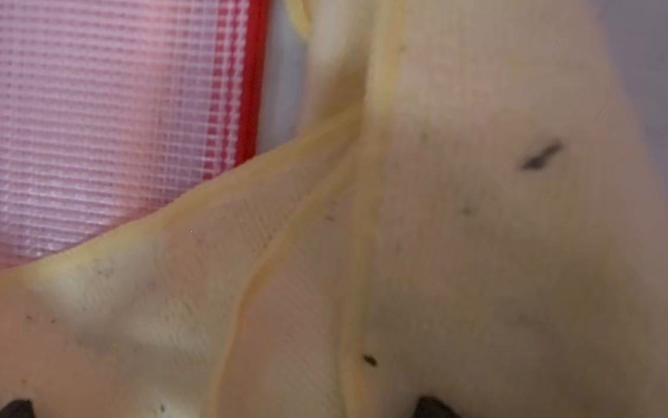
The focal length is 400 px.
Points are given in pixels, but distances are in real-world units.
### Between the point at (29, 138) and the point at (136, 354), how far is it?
roughly 66 millimetres

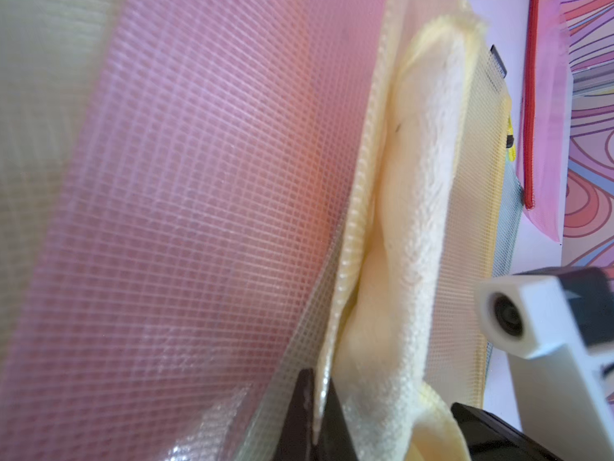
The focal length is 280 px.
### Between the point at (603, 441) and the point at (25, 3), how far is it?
roughly 225 millimetres

